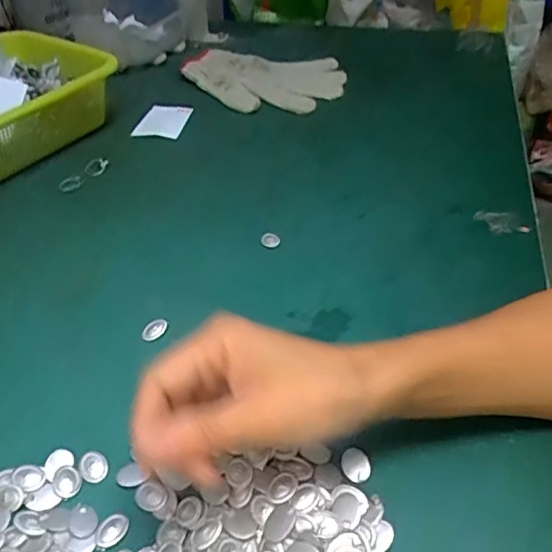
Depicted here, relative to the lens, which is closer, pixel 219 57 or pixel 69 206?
pixel 69 206

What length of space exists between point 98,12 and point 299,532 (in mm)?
826

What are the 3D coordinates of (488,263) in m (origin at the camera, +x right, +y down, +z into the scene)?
(0.172, -0.010, 0.444)

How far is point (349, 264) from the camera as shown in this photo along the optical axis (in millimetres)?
451

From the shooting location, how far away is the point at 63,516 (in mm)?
293

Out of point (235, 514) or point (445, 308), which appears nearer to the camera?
point (235, 514)

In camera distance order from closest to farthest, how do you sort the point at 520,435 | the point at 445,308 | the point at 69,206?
1. the point at 520,435
2. the point at 445,308
3. the point at 69,206

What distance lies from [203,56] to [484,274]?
50.8 centimetres

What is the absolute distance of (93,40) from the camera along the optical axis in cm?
75.2

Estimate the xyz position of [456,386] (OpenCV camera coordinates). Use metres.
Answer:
(0.092, 0.056, 0.280)

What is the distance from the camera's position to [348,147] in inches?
25.45

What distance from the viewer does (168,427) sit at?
22.7 cm

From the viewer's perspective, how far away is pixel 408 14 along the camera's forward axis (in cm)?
211.1

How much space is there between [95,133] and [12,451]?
1.319 feet

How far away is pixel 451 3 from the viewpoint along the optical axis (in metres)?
2.031

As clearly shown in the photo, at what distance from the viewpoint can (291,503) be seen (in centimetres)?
28.5

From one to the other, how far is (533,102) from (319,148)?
1.535m

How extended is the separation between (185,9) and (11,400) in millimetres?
663

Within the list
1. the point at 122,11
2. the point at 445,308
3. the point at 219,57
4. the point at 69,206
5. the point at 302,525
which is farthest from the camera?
the point at 122,11

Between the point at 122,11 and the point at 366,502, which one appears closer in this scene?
the point at 366,502

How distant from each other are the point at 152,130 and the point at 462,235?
14.39 inches

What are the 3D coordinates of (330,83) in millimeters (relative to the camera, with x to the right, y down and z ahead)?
(70, -249, 713)

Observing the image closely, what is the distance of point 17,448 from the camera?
330 millimetres
